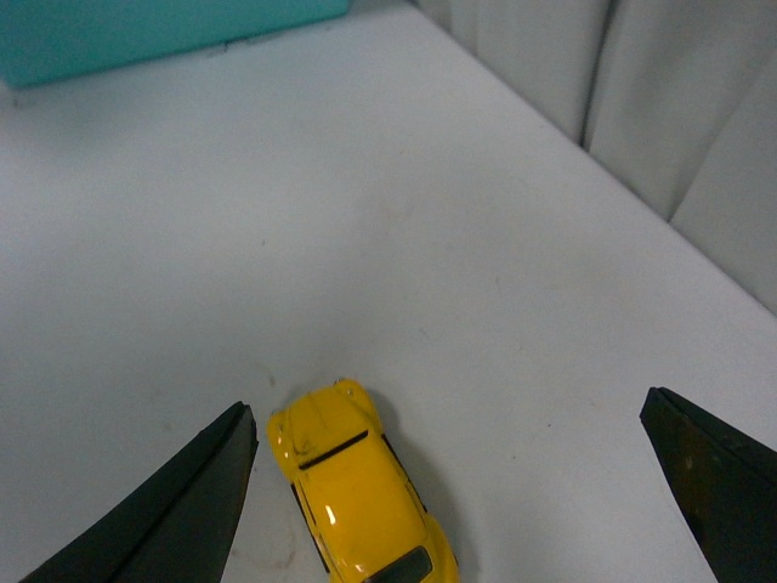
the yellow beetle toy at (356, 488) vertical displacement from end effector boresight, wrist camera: Down by 3.1 inches
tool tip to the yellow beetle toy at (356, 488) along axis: 1.6 inches
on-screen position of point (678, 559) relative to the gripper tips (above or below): Below
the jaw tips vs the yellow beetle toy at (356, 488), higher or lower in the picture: Higher
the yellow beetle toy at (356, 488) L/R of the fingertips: Left
